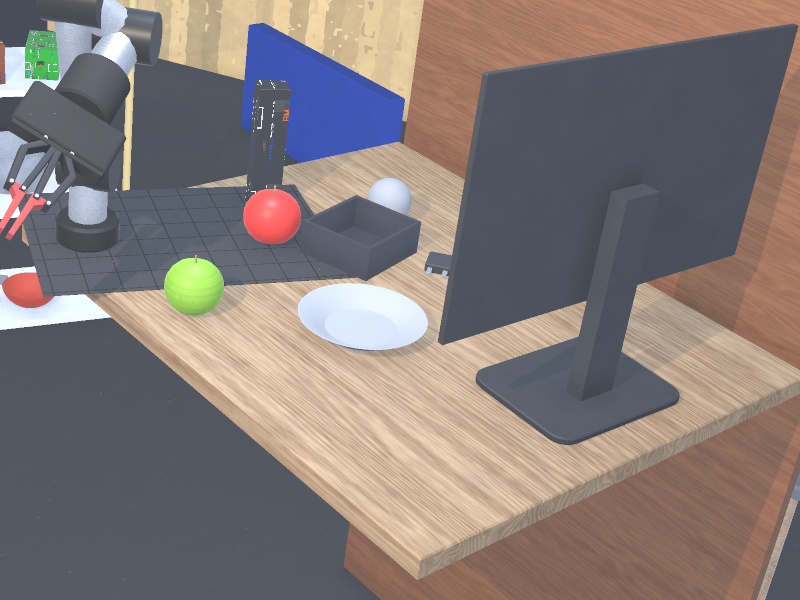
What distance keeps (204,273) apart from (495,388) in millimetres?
387

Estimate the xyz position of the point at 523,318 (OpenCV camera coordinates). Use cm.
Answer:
(14.0, 2.1, 156.3)

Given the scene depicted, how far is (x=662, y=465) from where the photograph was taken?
82.09 inches

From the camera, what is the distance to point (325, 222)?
76.77 inches

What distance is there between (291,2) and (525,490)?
3683 millimetres

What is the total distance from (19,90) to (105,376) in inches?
27.47

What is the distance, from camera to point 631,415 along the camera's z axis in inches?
65.21

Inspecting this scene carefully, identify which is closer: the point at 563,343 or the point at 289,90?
the point at 563,343

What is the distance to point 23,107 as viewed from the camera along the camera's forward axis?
5.128ft

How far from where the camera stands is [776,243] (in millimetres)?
1837

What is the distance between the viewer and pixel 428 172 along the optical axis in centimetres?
223.5

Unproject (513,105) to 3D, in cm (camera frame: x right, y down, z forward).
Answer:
(11.4, -19.6, 138.7)

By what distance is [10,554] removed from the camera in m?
2.71

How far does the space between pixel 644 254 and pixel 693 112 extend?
0.565 ft

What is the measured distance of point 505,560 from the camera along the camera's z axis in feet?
7.93

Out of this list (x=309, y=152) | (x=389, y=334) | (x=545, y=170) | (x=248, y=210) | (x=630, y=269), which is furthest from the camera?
(x=309, y=152)

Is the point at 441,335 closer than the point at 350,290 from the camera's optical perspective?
Yes

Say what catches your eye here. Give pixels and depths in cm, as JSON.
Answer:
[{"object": "box", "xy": [268, 136], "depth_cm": 197.4}, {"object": "tray", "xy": [363, 229], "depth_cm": 201.2}]
